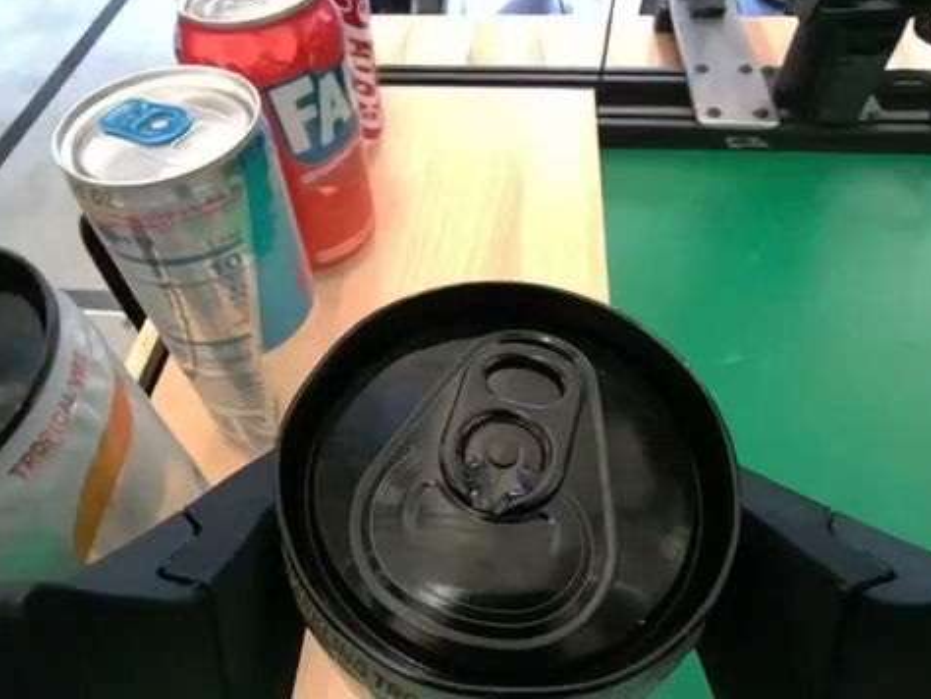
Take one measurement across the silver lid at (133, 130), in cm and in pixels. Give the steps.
Physical size: about 5.0 cm
Opposite edges: (53, 151), (257, 100)
Size in the image = sqrt((257 - 53)^2 + (151 - 100)^2) = 210 px
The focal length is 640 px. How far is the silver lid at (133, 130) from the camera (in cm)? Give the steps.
Depth = focal length * physical size / size in the image = 640 * 5.0 / 210 = 15.2 cm
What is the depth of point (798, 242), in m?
0.37
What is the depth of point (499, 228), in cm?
32.3
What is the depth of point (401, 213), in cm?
33.1
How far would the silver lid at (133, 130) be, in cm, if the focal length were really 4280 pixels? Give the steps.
Depth = focal length * physical size / size in the image = 4280 * 5.0 / 210 = 101.9 cm
